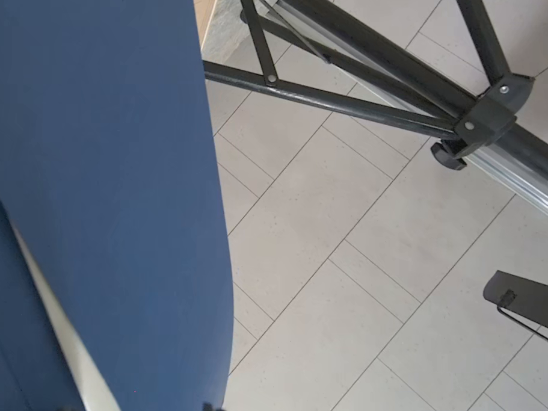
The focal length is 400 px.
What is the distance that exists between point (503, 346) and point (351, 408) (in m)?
0.21

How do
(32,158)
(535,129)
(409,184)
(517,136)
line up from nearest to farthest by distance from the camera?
(32,158) → (517,136) → (535,129) → (409,184)

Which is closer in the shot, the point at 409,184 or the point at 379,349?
the point at 379,349

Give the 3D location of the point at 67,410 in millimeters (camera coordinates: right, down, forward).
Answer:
(-45, 43, 81)

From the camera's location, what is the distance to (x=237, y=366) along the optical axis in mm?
619

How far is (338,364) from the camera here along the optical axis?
64.0 centimetres

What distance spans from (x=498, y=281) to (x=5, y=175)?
556 mm

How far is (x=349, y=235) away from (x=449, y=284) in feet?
0.46

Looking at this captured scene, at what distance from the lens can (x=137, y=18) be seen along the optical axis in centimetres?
12.6

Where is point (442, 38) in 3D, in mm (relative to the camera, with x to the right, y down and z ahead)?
(198, -199, 603)

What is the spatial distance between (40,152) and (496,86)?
13.70 inches

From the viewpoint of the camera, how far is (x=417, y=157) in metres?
0.70

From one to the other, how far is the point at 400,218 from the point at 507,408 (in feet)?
0.84

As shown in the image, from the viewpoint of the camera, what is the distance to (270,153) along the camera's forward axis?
26.64 inches

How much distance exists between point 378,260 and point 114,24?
0.60 meters

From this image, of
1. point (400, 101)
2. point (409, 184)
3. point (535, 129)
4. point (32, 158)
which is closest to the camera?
point (32, 158)

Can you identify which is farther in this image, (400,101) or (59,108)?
(400,101)

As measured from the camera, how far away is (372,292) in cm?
66.1

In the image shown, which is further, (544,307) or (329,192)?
(329,192)

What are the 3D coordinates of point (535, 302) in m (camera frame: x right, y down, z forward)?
(0.224, 0.082, 0.471)

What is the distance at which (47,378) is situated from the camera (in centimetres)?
7.8

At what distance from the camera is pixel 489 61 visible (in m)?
0.35

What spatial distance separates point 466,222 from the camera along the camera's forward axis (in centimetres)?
69.3
